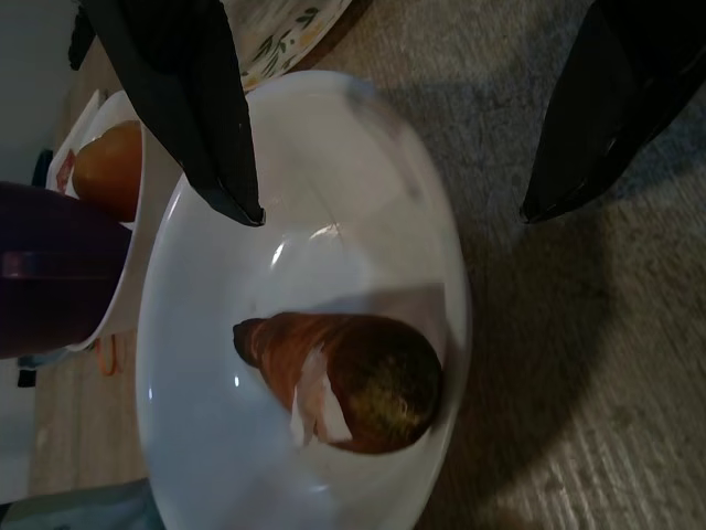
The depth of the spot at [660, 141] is 11.1 centimeters.
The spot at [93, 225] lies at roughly 23.7 centimeters from the camera.
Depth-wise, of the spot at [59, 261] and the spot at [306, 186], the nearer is the spot at [306, 186].
